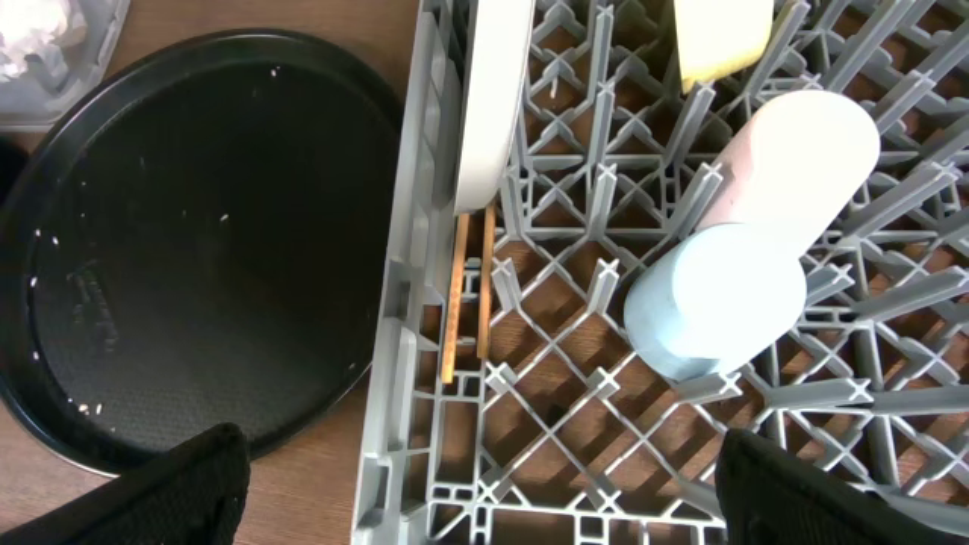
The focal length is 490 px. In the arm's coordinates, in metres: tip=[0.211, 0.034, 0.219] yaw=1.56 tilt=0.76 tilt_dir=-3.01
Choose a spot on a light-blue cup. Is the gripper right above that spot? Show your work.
Light-blue cup: at (715, 305)
Spot straight below the gripper: (527, 441)
Error right in the picture: about 0.087 m
Error up in the picture: about 0.059 m
Picture right, in the arm's axes = (cos(yaw), sin(yaw)) = (cos(1.56), sin(1.56)) = (0.011, 1.000)
Picture up, in the arm's axes = (-sin(yaw), cos(yaw)) = (-1.000, 0.011)
Move = error right * picture right + error up * picture up = 0.087 * (0.011, 1.000) + 0.059 * (-1.000, 0.011) = (-0.058, 0.088) m
Target = tip + move = (0.211, 0.034) + (-0.058, 0.088) = (0.153, 0.122) m
Length of the move = sqrt((-0.058)^2 + 0.088^2) = 0.105 m
Lined up (within 0.02 m)? 0.105 >= 0.02, so no
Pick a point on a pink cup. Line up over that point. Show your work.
Pink cup: at (803, 144)
Spot straight below the gripper: (527, 441)
Error right in the picture: about 0.135 m
Error up in the picture: about 0.132 m
Picture right, in the arm's axes = (cos(yaw), sin(yaw)) = (cos(1.56), sin(1.56)) = (0.011, 1.000)
Picture up, in the arm's axes = (-sin(yaw), cos(yaw)) = (-1.000, 0.011)
Move = error right * picture right + error up * picture up = 0.135 * (0.011, 1.000) + 0.132 * (-1.000, 0.011) = (-0.131, 0.136) m
Target = tip + move = (0.211, 0.034) + (-0.131, 0.136) = (0.080, 0.170) m
Length of the move = sqrt((-0.131)^2 + 0.136^2) = 0.189 m
Lined up before moving (within 0.02 m)? 0.189 >= 0.02, so no
